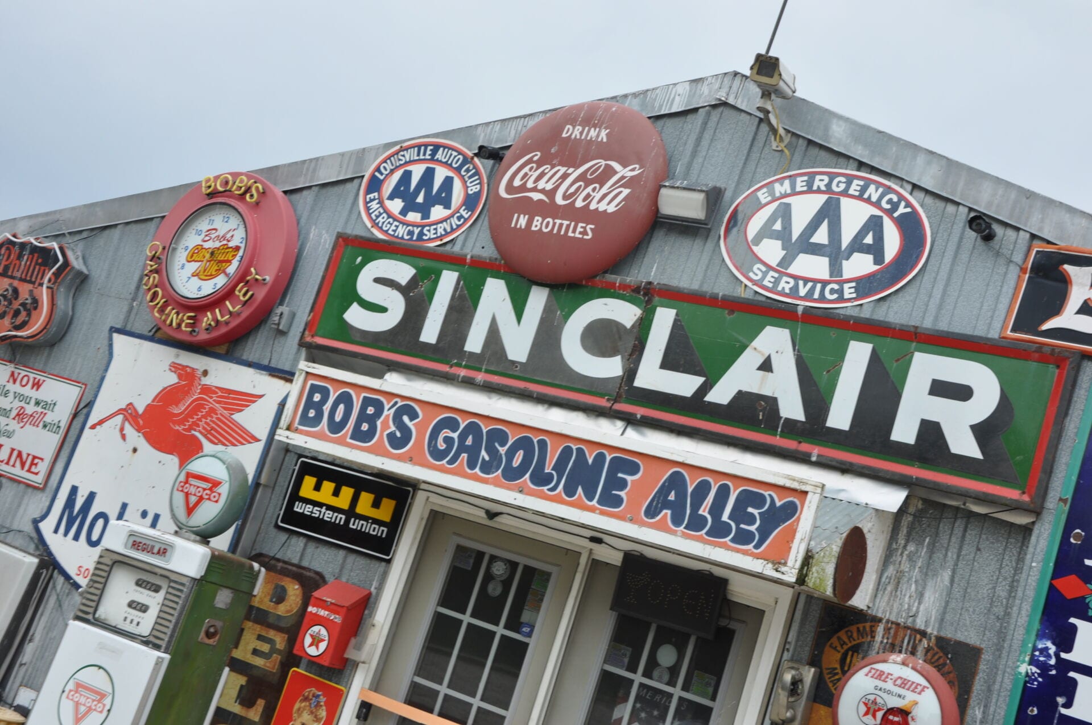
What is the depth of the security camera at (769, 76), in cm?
614.1
